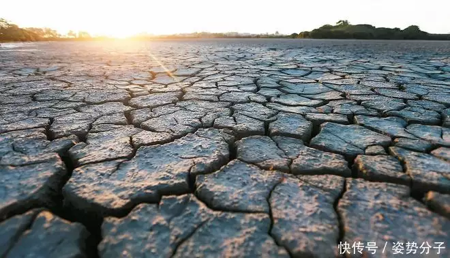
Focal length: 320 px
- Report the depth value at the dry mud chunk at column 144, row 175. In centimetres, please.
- The dry mud chunk at column 144, row 175 sits about 56.9 cm away.
